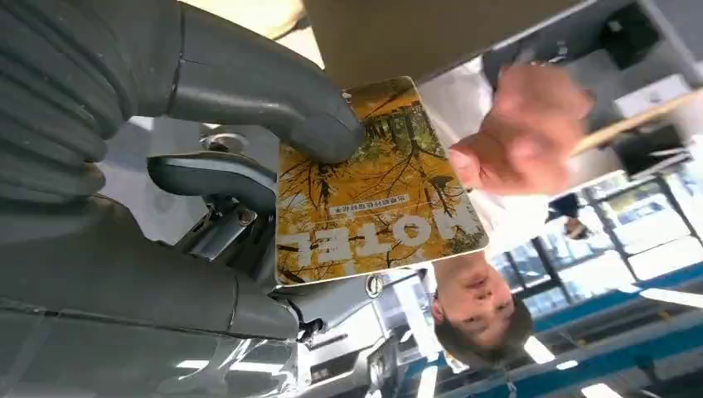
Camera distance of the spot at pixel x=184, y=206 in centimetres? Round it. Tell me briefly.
140 cm or so.
